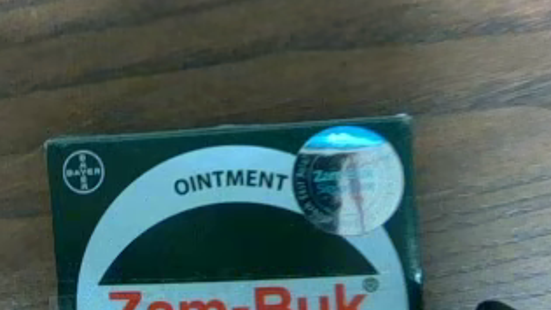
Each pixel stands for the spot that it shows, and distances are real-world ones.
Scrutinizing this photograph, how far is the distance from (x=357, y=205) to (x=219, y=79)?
0.140 feet

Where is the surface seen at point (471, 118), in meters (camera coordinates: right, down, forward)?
(0.039, -0.008, 0.124)

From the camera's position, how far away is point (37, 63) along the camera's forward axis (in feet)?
0.391

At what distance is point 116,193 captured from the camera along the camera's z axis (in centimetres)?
9.5

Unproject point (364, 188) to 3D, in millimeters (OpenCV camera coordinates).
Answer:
(14, 5, 97)

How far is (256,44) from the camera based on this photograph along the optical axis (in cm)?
12.2

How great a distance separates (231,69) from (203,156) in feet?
0.105

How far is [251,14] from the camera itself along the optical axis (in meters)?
0.122

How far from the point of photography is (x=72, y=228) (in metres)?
0.095

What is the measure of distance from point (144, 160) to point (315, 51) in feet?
0.153

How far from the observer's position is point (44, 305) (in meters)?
0.120

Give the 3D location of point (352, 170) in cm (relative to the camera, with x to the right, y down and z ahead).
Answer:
(1.2, 0.3, 9.7)

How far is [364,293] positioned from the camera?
97 mm

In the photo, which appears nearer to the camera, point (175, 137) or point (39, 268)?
point (175, 137)

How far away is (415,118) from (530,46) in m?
0.027

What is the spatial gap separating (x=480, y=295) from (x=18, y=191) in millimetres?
100

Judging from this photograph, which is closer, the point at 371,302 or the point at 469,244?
the point at 371,302

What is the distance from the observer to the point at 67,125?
0.120m

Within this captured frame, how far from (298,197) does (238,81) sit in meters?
0.036

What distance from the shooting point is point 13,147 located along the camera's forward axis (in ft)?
0.391
